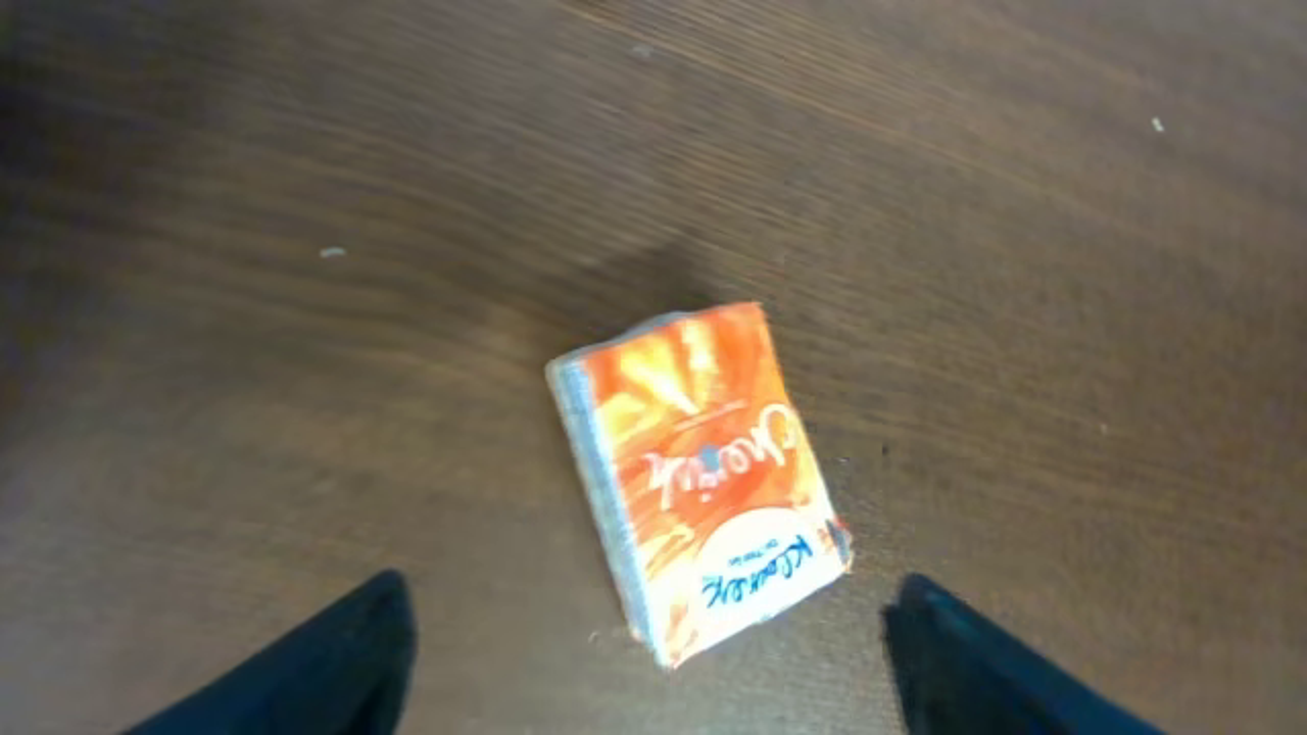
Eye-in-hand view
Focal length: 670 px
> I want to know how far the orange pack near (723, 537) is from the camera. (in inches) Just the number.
6.0
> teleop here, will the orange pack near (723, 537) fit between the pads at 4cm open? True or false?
false
